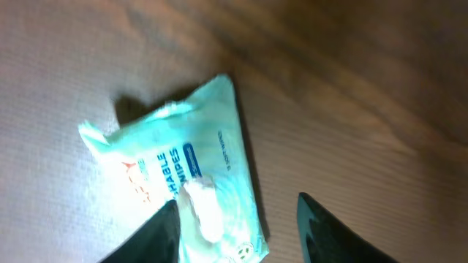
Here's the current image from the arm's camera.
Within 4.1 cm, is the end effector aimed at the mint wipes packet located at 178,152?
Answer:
Yes.
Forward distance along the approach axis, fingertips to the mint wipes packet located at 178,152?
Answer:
0.026 m.
